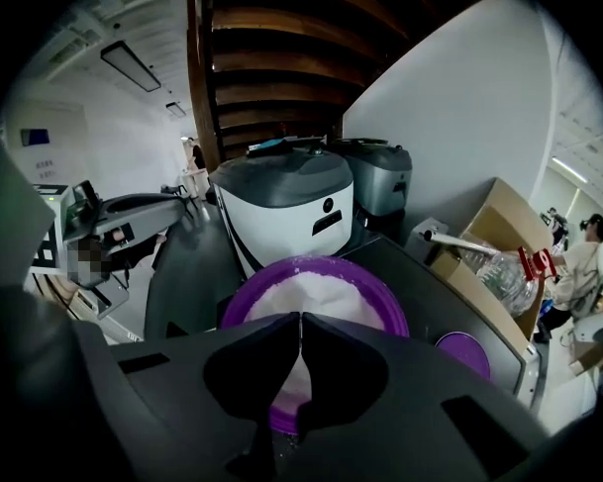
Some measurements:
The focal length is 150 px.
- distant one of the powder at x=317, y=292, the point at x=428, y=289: The point at x=428, y=289.
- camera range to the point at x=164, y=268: 1524 millimetres.
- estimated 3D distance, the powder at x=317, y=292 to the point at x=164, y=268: 2270 millimetres.
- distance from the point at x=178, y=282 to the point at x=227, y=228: 1339 millimetres.
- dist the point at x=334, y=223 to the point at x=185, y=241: 2379 millimetres.
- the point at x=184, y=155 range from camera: 3438 millimetres.
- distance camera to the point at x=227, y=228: 657 millimetres.
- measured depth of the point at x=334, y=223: 558 millimetres.
